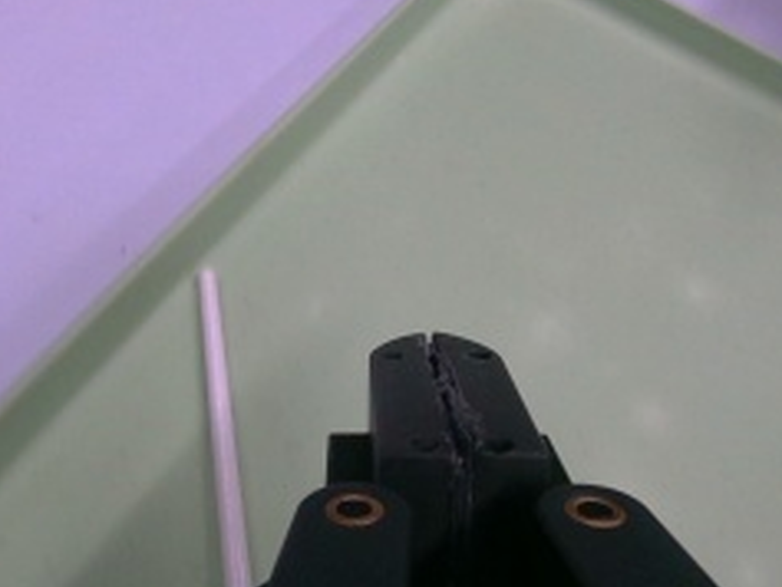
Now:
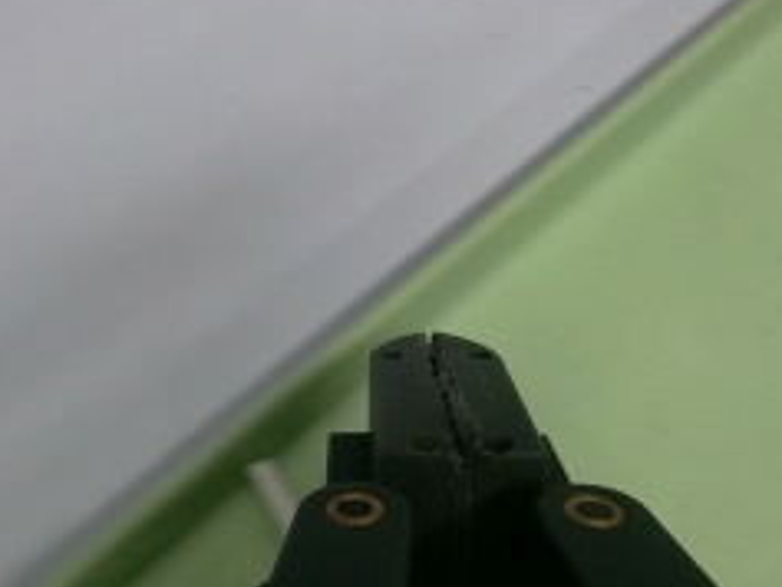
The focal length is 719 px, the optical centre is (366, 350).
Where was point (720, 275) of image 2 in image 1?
[258, 404]
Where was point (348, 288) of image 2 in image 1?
out of view
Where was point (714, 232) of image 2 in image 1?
[251, 365]
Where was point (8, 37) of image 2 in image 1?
out of view
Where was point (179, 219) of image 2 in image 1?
out of view
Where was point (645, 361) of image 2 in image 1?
[185, 504]
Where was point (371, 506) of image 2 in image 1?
on the gripper
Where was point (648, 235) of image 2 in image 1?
[187, 383]
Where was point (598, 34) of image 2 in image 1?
[143, 199]
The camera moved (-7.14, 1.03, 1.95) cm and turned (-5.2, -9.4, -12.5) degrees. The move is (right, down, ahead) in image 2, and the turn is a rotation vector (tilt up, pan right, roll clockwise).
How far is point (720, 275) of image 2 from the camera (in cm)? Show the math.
In image 1: (258, 404)
Lens distortion: small
Corrected for the turn = (258, 404) rotated by (5.2, 9.4, 12.5) degrees = (374, 327)
Shift in x = 374 - 720 = -346 px
Pixels from centre = 374 - 366 = 8 px
Depth = (focal length * move right - pixels from centre * move ahead) / shift = (719 * (-7.14) - 8 * 1.95) / (-346) = (-5133.66 - 15.6) / (-346) = -5149.26 / (-346) = 14.9 cm
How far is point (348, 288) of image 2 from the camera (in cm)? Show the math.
In image 1: out of view, so can't triangulate
Depth: about 13.9 cm
